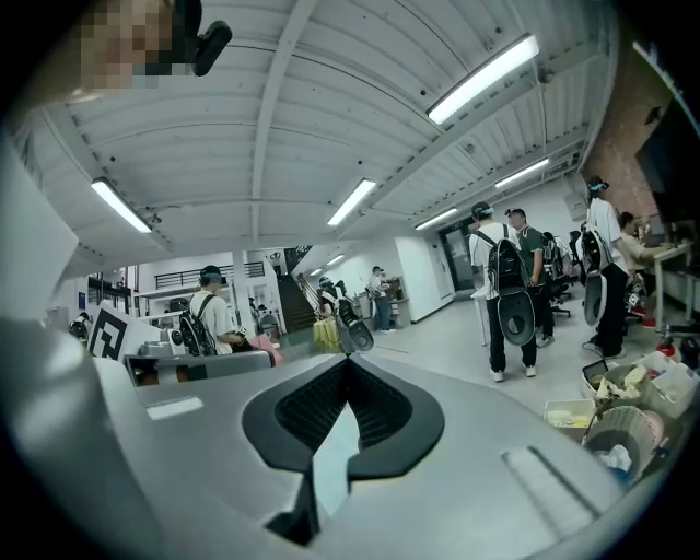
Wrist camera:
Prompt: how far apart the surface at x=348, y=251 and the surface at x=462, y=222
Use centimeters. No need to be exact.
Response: approx. 381 centimeters

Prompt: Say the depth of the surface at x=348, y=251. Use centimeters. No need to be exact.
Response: approx. 549 centimeters

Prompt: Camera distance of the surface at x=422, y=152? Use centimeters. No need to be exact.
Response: approx. 194 centimeters

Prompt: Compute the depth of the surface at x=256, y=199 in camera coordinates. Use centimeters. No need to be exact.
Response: approx. 206 centimeters

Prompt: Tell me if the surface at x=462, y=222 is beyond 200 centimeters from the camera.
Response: yes

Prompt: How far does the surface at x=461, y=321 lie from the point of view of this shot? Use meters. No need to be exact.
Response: approx. 3.24 meters

